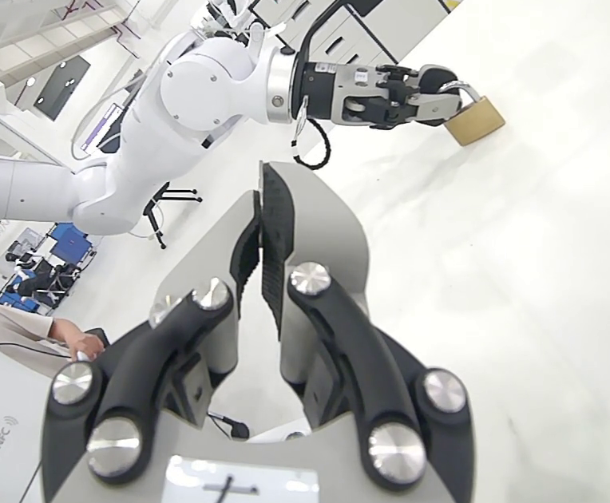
**Which of the point at (353, 358) and the brass lock at (477, 120) is at the greater distance from the camera?**
the brass lock at (477, 120)

**Tell me the distance between the point at (353, 358) and the brass lock at (477, 120).**
~36.2 cm

**For the point at (81, 417) and the point at (175, 247), whose distance to the camera is larger?**
the point at (175, 247)

**Determine whether the point at (374, 23) is positioned at a distance of less than 90 cm from the camera.**
no

**Where along the depth axis is the point at (608, 409), counting from the camera?**
~21.6 cm

**Estimate the real-world distance between the point at (498, 37) and the point at (81, 417).**
~53.8 cm

**Work out how far the point at (532, 73) is from the point at (374, 23).**
~171.3 cm

